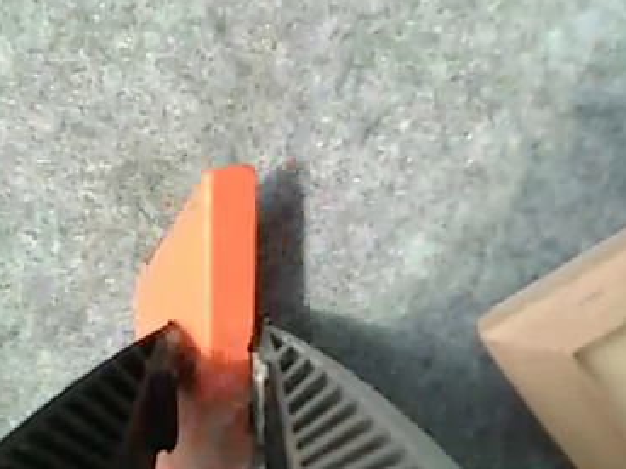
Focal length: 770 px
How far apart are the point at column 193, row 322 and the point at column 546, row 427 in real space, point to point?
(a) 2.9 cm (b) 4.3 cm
b
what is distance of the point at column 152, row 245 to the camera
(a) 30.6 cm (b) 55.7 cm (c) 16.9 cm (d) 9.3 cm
d
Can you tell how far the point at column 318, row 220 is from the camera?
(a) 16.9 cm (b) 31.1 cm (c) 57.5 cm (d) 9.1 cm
d
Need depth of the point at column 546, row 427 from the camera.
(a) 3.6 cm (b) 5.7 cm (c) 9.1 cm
c
